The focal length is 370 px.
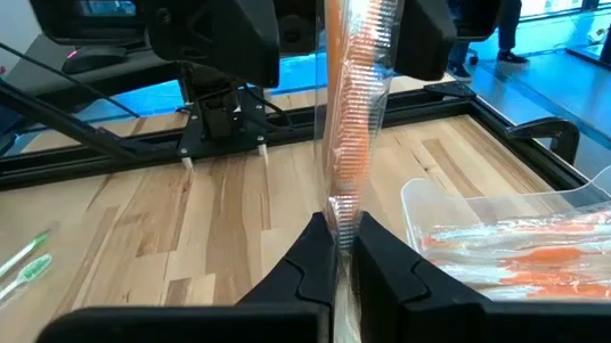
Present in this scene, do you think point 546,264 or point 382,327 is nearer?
point 382,327

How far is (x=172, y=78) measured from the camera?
2.596ft

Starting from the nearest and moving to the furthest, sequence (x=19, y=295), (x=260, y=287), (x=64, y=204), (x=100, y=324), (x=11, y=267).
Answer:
(x=100, y=324) → (x=260, y=287) → (x=19, y=295) → (x=11, y=267) → (x=64, y=204)

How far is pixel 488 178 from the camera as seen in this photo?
42.0 centimetres

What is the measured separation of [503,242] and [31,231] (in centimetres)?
50.1

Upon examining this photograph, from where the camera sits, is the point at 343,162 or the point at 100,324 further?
the point at 343,162

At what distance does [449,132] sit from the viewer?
512 mm

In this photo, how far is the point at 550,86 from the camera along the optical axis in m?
2.607

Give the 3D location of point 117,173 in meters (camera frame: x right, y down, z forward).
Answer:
(-0.267, 0.003, 0.525)

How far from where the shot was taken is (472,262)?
282 mm

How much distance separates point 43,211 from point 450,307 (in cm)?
55.4

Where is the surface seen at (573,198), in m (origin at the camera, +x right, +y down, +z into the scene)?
(0.228, 0.023, 0.309)

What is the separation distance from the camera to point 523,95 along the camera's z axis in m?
2.543

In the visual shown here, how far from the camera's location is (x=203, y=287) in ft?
1.117

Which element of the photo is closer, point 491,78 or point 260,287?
point 260,287

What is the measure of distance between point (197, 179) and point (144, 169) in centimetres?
9.7

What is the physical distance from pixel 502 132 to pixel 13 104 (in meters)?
0.624

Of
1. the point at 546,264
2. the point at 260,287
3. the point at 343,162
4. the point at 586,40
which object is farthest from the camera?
the point at 586,40

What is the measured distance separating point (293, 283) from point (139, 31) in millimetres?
117

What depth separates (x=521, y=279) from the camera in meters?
0.257

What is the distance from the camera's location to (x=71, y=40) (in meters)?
0.132

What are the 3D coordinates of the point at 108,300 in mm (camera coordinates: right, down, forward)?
(-181, 118, 341)

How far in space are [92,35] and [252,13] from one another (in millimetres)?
97
